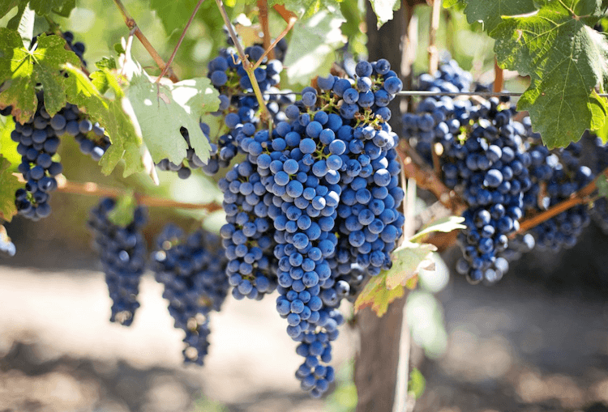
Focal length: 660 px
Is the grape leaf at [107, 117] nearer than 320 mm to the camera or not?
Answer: no
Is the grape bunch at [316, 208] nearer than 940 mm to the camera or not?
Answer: yes
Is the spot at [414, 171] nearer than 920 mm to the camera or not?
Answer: yes
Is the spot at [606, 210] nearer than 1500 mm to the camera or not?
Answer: yes
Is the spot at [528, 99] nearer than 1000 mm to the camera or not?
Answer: yes
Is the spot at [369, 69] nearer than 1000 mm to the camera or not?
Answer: yes
